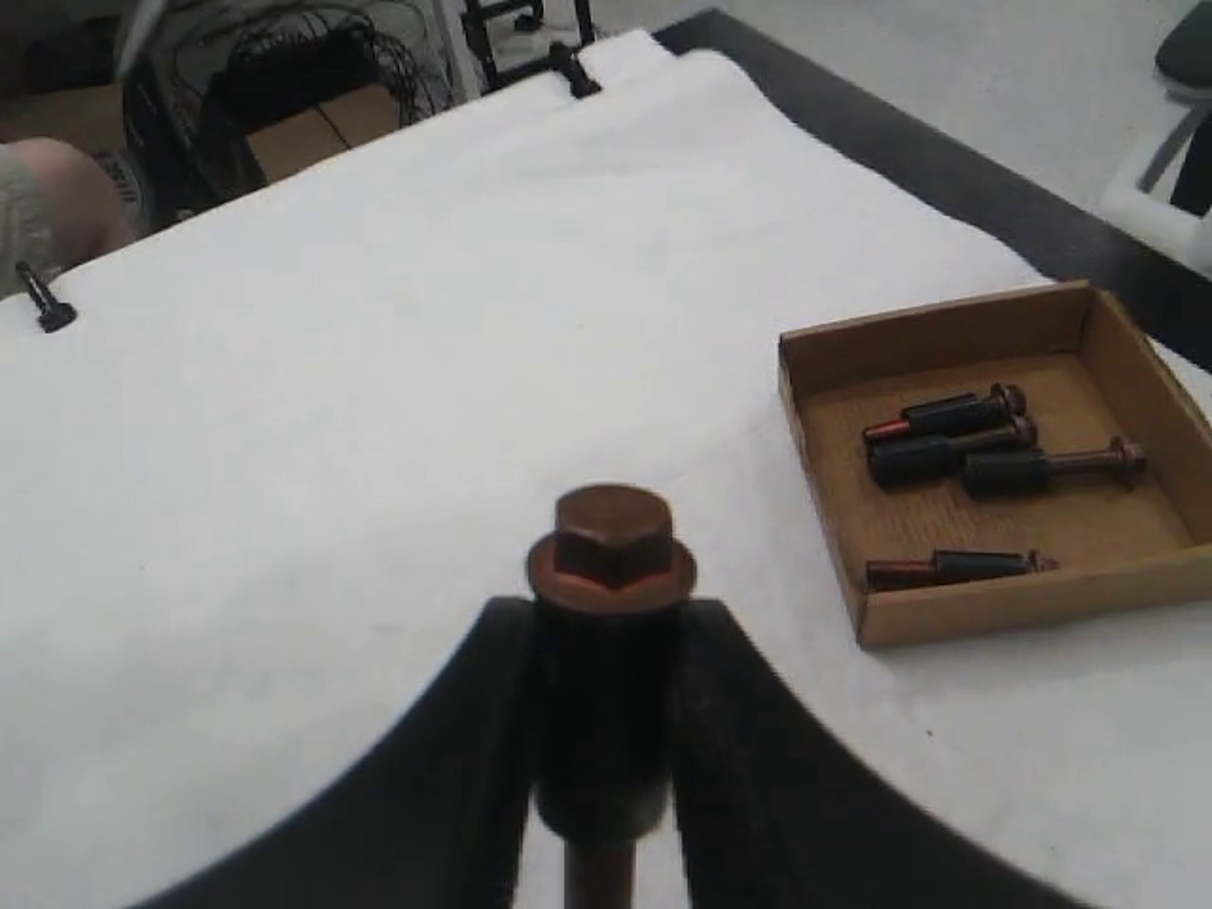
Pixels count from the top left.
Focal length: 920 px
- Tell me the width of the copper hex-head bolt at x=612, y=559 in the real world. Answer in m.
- The width of the copper hex-head bolt at x=612, y=559 is 0.019 m.
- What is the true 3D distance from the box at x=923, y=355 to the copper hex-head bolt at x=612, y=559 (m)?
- The Euclidean distance from the box at x=923, y=355 to the copper hex-head bolt at x=612, y=559 measures 0.390 m.
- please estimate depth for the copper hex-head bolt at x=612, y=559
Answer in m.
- As far as I can tell, the copper hex-head bolt at x=612, y=559 is 0.106 m from the camera.
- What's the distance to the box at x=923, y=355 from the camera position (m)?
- The box at x=923, y=355 is at a depth of 0.461 m.
